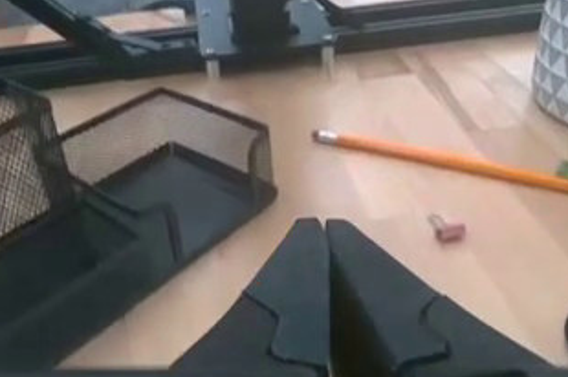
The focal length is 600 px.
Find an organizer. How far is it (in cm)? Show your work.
Location: (17, 227)
Opposite edges: (8, 85), (104, 326)
Size in the image = sqrt((104 - 8)^2 + (326 - 85)^2) = 259 px
Actual size ≈ 13.8 cm
Distance from the camera = focal length * actual size / size in the image = 600 * 13.8 / 259 = 32.0 cm
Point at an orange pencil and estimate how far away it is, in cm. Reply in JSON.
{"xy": [427, 156], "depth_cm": 40.5}
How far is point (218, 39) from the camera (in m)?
0.552
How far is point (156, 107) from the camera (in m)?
0.412
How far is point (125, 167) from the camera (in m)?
0.414
